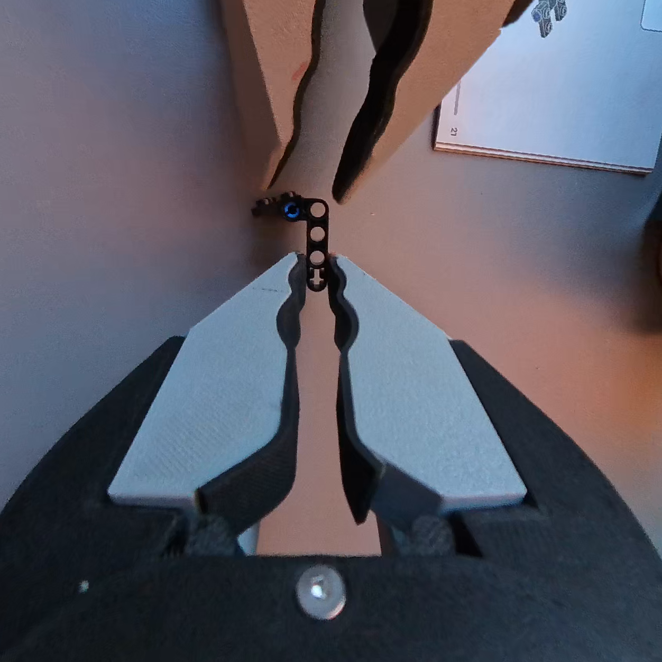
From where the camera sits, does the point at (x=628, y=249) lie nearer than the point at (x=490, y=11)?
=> No.
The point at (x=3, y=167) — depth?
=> 136 millimeters.
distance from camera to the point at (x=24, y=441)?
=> 158 millimeters.
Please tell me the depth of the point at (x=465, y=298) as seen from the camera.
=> 182 millimeters.
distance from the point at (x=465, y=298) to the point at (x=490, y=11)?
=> 107 millimeters.
